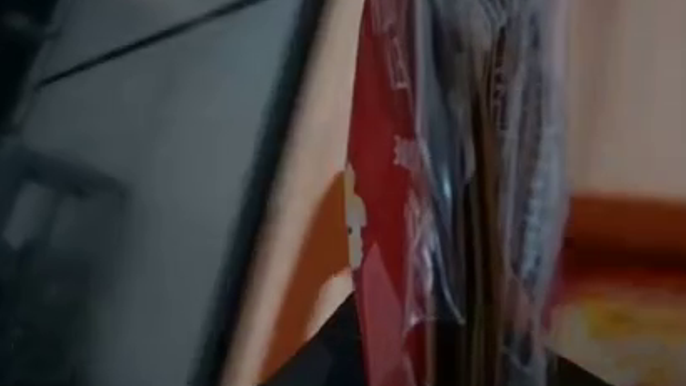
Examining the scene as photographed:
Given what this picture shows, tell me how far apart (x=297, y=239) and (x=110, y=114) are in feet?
10.378

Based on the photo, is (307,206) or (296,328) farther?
(307,206)

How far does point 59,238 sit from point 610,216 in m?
3.068

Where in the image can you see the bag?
(448, 341)

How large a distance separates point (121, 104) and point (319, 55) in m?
3.012

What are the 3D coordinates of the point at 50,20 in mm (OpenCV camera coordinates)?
(-2425, -1427, 4601)

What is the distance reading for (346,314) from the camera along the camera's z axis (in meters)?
0.084

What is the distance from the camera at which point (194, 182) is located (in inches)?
90.39

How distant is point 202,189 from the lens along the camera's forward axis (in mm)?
2229

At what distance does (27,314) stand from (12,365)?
24.0cm

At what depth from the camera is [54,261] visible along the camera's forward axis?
9.118 feet

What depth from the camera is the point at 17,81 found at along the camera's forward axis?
447.4 centimetres

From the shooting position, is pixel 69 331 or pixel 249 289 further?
pixel 69 331

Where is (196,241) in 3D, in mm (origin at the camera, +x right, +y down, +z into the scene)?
(-566, 189, 2109)

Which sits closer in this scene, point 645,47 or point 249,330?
point 645,47

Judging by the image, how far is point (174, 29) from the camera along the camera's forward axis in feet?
10.220

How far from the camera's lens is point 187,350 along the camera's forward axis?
74.16 inches

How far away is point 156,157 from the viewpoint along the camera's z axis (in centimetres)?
263.5
